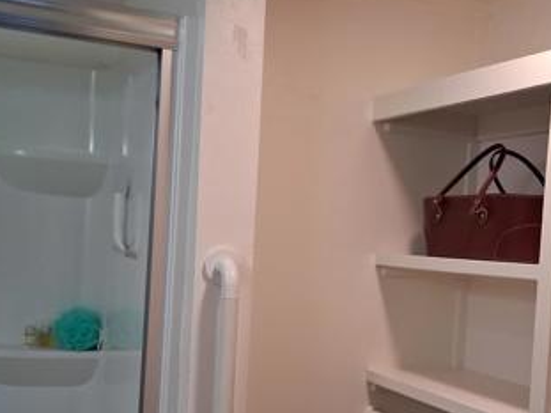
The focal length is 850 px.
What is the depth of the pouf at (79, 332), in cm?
244.4
